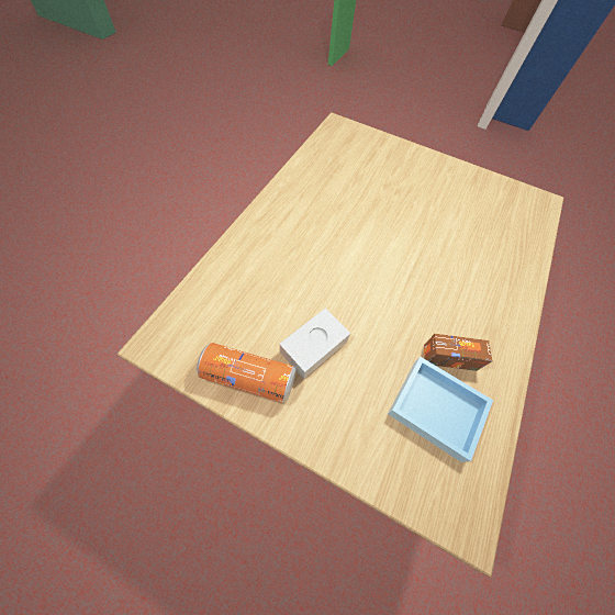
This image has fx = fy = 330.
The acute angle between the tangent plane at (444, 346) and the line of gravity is 90°.
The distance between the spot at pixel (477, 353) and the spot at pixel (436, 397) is 0.09 m.
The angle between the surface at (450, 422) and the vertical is 90°.
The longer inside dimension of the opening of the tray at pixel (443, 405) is 0.10 m.
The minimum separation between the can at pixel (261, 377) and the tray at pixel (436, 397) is 0.15 m.
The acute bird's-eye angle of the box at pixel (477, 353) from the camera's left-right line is 7°.
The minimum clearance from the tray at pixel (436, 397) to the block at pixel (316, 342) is 0.11 m.
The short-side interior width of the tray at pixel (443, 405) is 0.08 m.
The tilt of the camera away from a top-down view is 29°.
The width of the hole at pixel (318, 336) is 0.03 m.
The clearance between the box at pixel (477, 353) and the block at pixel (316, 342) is 0.13 m.
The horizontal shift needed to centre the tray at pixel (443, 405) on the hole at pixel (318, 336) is 0.20 m.
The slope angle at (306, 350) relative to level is 0°.
